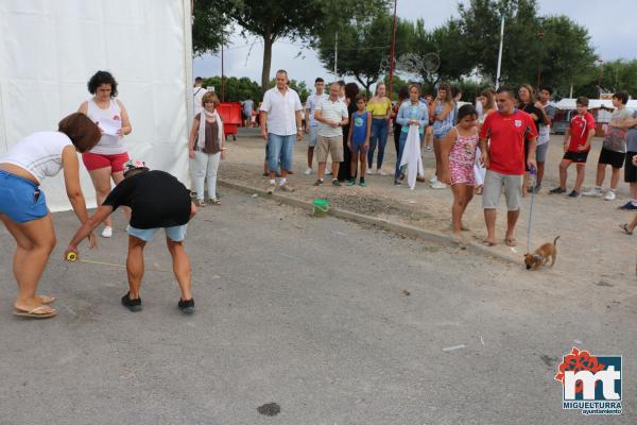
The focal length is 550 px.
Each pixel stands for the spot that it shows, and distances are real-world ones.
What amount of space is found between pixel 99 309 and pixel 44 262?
0.58 metres

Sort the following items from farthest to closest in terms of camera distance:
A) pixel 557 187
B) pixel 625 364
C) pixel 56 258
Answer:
pixel 557 187 → pixel 56 258 → pixel 625 364

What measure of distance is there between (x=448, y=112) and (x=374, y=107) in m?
1.59

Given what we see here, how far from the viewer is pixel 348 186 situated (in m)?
10.0

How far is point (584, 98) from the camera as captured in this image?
33.1 feet

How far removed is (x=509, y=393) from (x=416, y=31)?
177ft

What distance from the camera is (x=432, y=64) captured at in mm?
25750

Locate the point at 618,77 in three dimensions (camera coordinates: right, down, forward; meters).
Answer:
(41.80, -18.86, 76.75)

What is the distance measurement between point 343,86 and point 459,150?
13.8 ft

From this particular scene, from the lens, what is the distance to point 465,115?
6.62 m

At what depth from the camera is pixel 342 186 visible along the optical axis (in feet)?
32.9

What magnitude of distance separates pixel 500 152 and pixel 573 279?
166 centimetres

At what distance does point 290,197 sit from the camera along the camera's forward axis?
8.93 meters

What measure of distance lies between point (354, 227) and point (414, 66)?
2098cm

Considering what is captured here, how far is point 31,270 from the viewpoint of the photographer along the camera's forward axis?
4.17 meters

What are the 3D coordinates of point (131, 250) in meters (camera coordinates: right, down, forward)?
(-1.48, 0.30, 4.34)

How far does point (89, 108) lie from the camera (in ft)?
20.7

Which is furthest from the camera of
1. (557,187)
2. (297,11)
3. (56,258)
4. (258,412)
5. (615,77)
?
(615,77)

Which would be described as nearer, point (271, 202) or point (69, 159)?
point (69, 159)

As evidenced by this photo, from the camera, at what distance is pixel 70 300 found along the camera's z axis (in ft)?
15.3

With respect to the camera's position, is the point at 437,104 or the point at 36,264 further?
the point at 437,104

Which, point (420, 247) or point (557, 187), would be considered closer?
point (420, 247)

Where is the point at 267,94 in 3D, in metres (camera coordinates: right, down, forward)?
(-0.84, -1.92, 8.95)
